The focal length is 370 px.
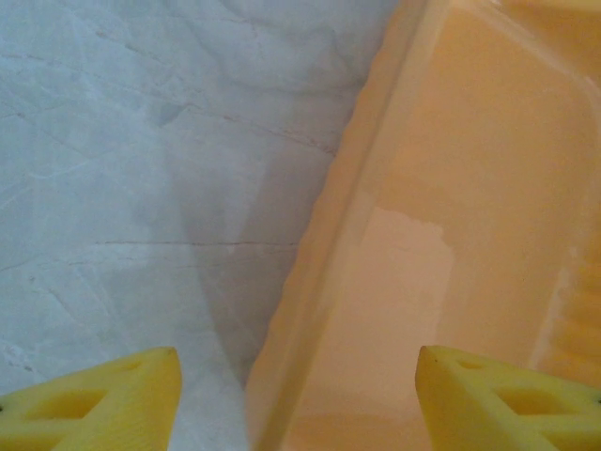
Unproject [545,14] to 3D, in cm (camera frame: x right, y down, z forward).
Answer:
(11.8, -10.0, 17.2)

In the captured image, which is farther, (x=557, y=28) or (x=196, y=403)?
(x=557, y=28)

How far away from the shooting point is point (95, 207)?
0.127 meters

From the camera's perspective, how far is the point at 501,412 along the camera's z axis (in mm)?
60

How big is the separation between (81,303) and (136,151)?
0.057 meters

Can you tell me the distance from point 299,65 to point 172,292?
0.331 ft

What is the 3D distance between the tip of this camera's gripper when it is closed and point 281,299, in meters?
0.055

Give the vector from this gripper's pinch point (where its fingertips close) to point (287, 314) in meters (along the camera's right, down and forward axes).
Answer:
(-0.004, -0.002, 0.046)

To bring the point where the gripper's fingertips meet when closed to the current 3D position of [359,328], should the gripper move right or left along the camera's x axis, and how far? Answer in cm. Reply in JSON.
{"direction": "right", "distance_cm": 2.7}

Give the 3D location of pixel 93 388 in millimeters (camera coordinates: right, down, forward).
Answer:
(-39, 31, 70)

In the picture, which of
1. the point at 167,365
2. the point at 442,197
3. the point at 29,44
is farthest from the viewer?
the point at 442,197

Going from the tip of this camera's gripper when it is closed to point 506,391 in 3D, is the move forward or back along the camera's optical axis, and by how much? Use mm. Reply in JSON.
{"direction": "back", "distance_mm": 23}

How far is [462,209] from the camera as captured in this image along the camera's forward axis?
170 millimetres

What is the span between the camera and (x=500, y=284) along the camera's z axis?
177 mm

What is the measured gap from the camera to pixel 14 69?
0.119m

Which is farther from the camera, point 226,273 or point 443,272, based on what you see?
point 443,272

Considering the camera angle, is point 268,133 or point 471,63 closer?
point 268,133

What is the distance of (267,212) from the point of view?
0.145 meters

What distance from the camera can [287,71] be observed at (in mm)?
145

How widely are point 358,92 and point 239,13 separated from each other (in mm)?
56

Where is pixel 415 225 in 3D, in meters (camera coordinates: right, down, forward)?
(0.053, 0.000, 0.164)

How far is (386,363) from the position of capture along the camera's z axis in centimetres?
16.1

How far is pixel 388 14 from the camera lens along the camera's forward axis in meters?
0.157

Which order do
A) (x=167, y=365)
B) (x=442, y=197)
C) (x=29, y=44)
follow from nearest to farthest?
1. (x=167, y=365)
2. (x=29, y=44)
3. (x=442, y=197)

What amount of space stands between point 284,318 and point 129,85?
10.1cm

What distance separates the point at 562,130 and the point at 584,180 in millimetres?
30
